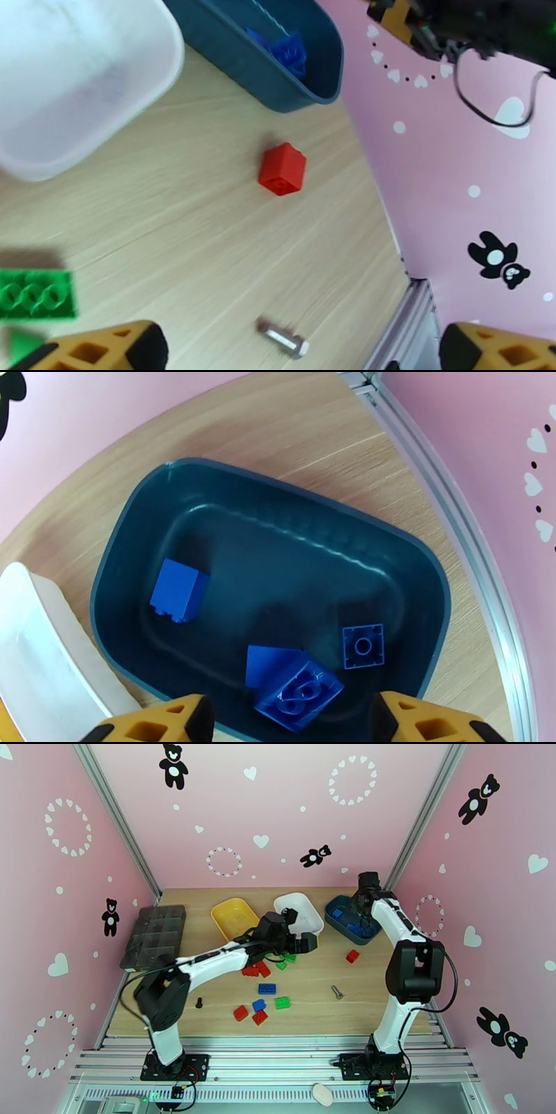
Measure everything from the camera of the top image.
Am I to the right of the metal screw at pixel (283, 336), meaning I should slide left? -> Yes.
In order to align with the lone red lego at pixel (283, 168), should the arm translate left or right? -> Left.
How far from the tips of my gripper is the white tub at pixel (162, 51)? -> 21.0 cm.
